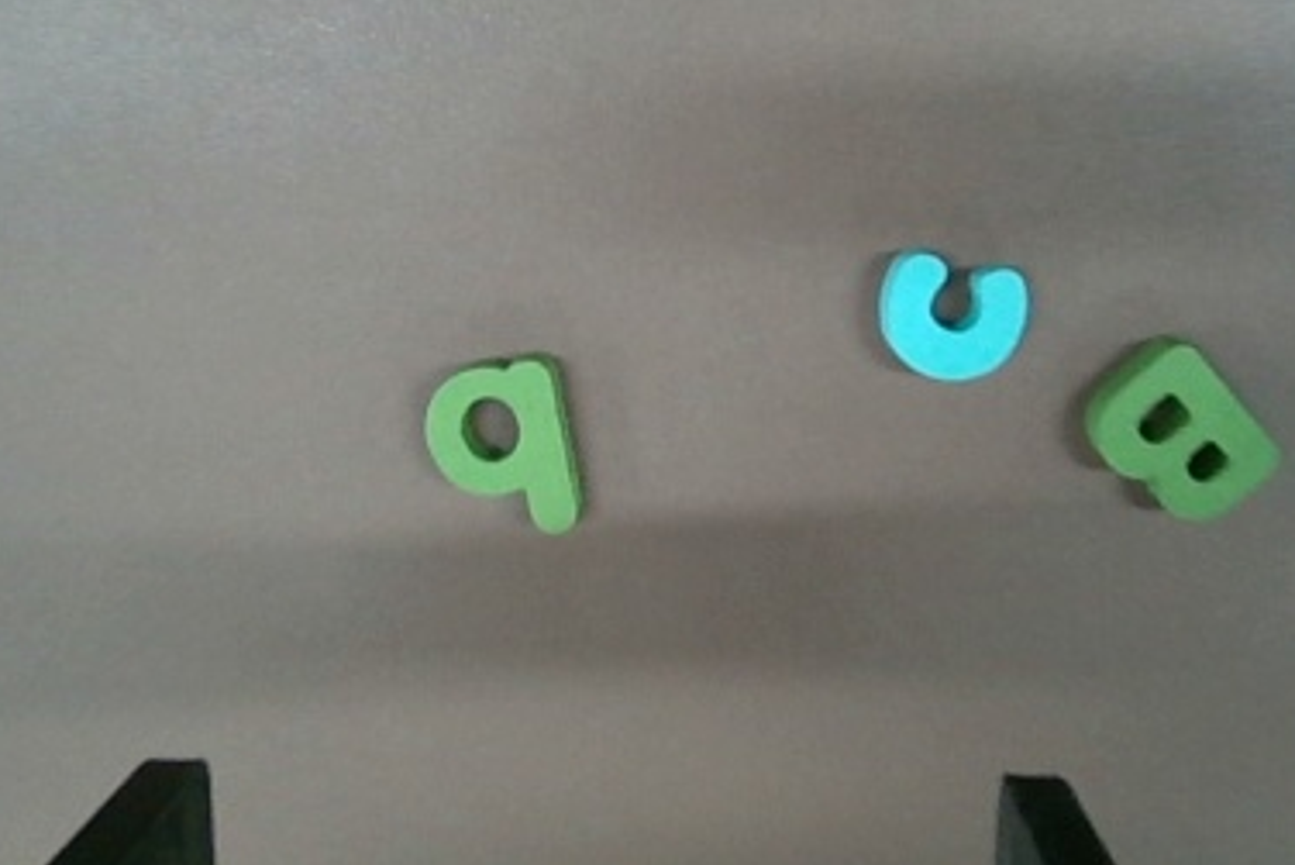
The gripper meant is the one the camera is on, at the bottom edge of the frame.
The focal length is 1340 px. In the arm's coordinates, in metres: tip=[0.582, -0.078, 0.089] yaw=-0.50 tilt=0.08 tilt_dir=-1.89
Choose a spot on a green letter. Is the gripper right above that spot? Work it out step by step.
Green letter: at (535, 470)
Where the gripper would land: (628, 583)
Error right in the picture ≈ -0.016 m
Error up in the picture ≈ 0.024 m
Picture right, in the arm's axes = (cos(yaw), sin(yaw)) = (cos(-0.50), sin(-0.50)) = (0.878, -0.479)
Picture up, in the arm's axes = (-sin(yaw), cos(yaw)) = (0.479, 0.878)
Move = error right · picture right + error up · picture up = -0.016 · (0.878, -0.479) + 0.024 · (0.479, 0.878) = (-0.003, 0.029) m
Target = tip + move = (0.582, -0.078) + (-0.003, 0.029) = (0.579, -0.049) m
Distance to move = √((-0.003)² + 0.029²) = 0.029 m
Lined up (within 0.02 m)? 0.029 ≥ 0.02, so no
